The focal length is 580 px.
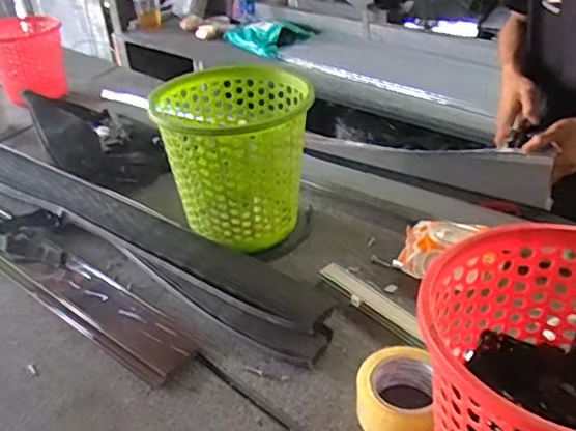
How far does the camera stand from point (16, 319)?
0.850 m

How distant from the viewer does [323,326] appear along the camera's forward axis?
30.49 inches

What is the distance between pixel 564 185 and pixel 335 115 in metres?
1.267

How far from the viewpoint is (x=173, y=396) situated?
2.376ft

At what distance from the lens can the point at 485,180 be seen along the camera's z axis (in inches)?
40.30

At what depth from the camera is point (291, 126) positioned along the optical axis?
2.797 feet

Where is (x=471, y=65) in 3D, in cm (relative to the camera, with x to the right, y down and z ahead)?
(63.1, -51.4, 200.0)

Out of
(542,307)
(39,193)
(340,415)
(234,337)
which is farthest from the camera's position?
(39,193)

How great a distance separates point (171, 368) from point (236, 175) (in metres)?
0.281

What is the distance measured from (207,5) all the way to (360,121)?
3.048 feet

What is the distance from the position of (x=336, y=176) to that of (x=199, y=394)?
57.8cm

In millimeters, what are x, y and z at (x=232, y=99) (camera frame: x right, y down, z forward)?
(-96, -201, 1012)

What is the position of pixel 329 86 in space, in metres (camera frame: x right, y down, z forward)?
(0.139, -0.429, 1.936)

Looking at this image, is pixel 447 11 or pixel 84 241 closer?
pixel 84 241

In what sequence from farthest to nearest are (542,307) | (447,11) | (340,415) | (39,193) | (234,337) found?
(447,11)
(39,193)
(234,337)
(340,415)
(542,307)

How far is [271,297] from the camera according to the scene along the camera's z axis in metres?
0.842

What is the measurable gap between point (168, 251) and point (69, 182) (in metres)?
0.349

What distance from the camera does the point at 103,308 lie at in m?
0.854

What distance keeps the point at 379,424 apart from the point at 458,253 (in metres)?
0.232

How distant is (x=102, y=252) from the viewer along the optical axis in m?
0.971

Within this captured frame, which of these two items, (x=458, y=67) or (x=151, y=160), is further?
(x=458, y=67)

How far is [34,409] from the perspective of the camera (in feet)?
2.341

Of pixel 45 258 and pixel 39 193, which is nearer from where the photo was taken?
pixel 45 258
